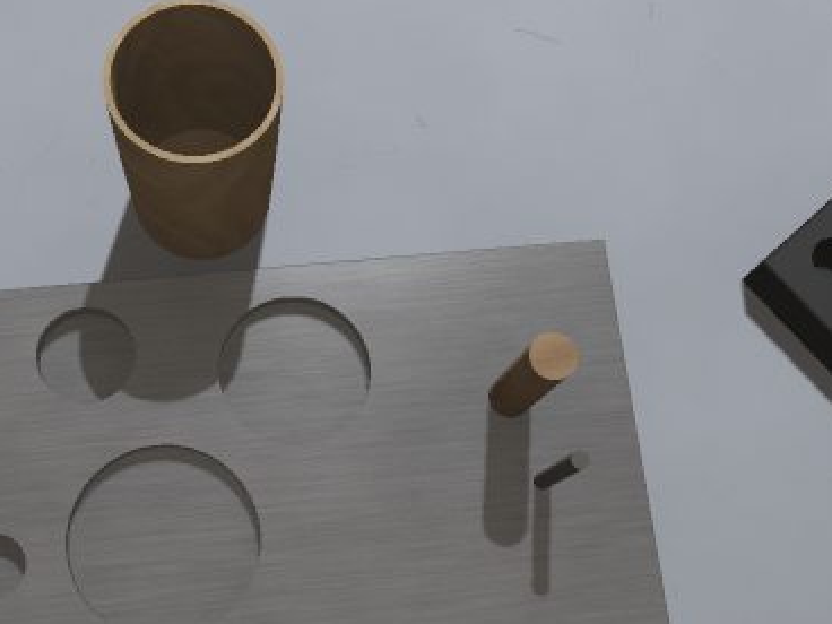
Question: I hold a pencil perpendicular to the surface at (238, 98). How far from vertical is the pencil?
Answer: 89°

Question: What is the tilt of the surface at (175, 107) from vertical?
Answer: 1°

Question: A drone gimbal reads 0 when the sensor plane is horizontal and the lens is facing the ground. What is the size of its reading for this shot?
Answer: 19°

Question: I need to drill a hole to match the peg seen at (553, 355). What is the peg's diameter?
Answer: 1 cm

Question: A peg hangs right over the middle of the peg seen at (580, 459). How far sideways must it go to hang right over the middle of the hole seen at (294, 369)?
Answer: 7 cm

